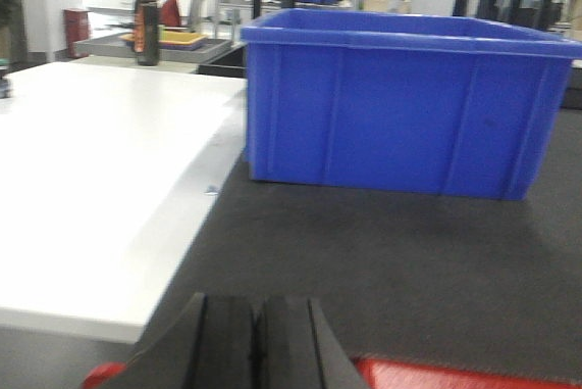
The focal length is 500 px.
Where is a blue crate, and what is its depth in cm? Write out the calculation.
Pixel: (400, 102)
Edge pixels: (246, 90), (555, 114)
Size in pixels = √((555 - 246)² + (114 - 90)²) = 310 px
Physical size ≈ 31.9 cm
Distance = focal length · physical size / size in pixels = 500 · 31.9 / 310 = 51.5 cm
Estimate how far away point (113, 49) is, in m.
1.582
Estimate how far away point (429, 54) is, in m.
0.502
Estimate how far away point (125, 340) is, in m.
0.410
